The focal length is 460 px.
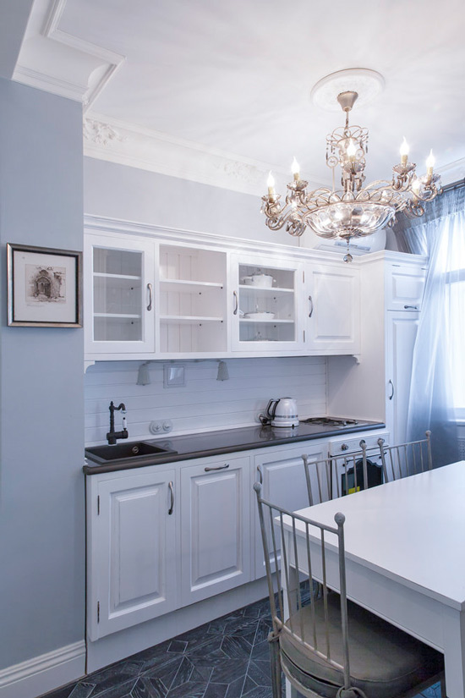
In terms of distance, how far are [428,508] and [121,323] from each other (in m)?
1.73

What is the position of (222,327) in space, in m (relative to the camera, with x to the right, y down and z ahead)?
(-0.06, -0.14, 2.94)

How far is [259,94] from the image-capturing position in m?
2.43

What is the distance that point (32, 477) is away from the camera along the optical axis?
2012 mm

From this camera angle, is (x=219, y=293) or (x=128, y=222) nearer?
(x=128, y=222)

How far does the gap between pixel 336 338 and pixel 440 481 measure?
4.89 feet

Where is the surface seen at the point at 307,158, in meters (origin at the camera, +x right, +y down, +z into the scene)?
(0.53, -1.35, 3.24)

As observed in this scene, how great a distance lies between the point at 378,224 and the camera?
209 cm

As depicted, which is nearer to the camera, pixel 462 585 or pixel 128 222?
pixel 462 585

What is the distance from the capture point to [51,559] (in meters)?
2.05

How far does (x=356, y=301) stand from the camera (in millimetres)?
3633

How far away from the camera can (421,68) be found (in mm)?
2221

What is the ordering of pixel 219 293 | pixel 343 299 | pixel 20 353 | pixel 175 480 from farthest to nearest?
1. pixel 343 299
2. pixel 219 293
3. pixel 175 480
4. pixel 20 353

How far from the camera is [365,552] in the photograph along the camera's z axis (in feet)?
4.66

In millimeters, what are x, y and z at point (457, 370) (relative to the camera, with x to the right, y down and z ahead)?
(1735, 169, 3525)

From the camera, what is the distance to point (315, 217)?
211 cm

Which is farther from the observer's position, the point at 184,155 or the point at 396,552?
the point at 184,155

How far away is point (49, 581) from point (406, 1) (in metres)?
2.84

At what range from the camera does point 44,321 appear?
6.69 feet

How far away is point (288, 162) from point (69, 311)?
6.73 feet

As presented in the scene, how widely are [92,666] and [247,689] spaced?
28.9 inches

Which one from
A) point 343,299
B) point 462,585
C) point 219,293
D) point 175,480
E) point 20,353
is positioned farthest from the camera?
point 343,299

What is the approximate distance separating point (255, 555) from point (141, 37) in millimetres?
2705
